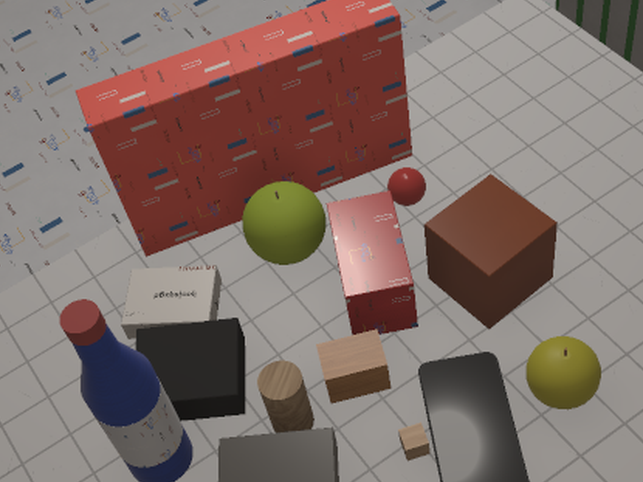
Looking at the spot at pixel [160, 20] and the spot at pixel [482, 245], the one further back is the spot at pixel [160, 20].
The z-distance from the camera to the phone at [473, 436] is 892 mm.
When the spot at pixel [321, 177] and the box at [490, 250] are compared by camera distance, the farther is the spot at pixel [321, 177].
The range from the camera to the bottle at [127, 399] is 800 mm.
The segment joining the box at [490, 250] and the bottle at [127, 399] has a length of 344 mm.
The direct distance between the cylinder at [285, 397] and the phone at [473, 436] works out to 170 mm.
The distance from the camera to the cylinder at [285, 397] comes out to 864 mm.
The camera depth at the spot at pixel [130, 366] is 796 mm.
